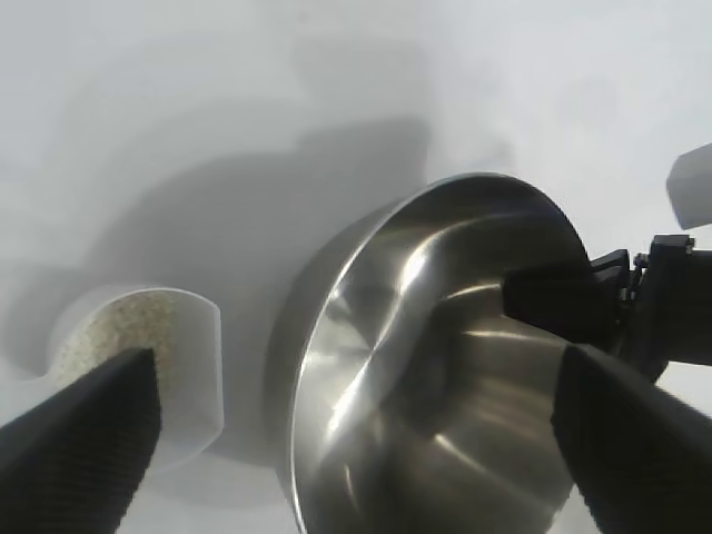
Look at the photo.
- Using depth, how far is pixel (50, 80) from pixel (156, 107)? Report lengths in centimeters. Number only.
= 4.8
- Out of pixel (156, 107) and pixel (655, 62), which is closer in?
= pixel (156, 107)
- Of pixel (435, 89) and pixel (50, 80), which one is farther from the camera?
= pixel (435, 89)
- Which object has the greater depth, pixel (485, 394) or pixel (146, 50)?
= pixel (485, 394)
- Where along the depth axis is pixel (432, 371), counting from the camera? Report lengths in centimeters. Number only.
= 36.6
- Pixel (432, 371) to pixel (485, 394), how far? Report lengths in centimeters. Number only.
= 3.6
